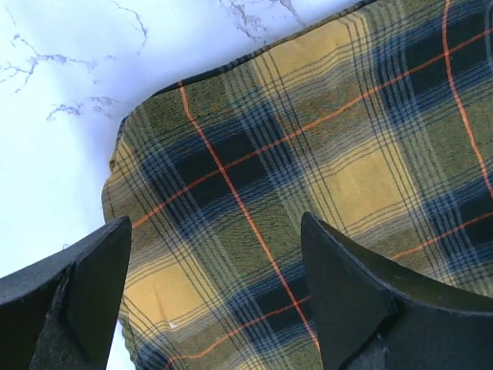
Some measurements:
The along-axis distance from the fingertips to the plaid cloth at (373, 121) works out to 0.073 metres.
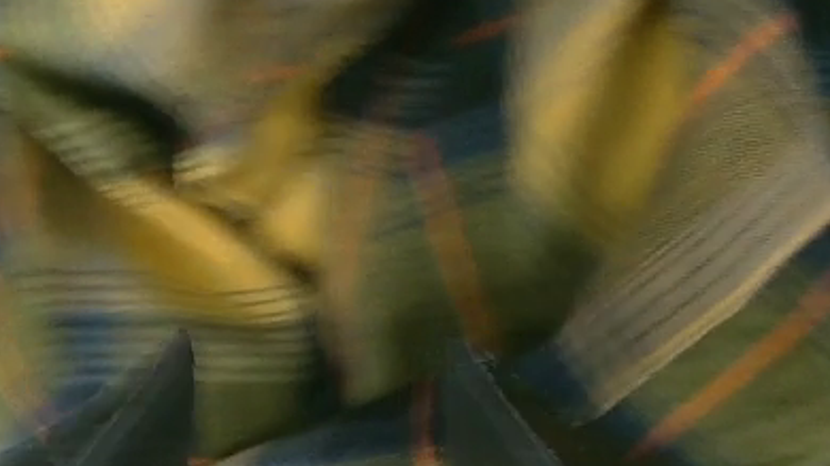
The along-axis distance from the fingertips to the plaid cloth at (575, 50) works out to 0.053 metres.
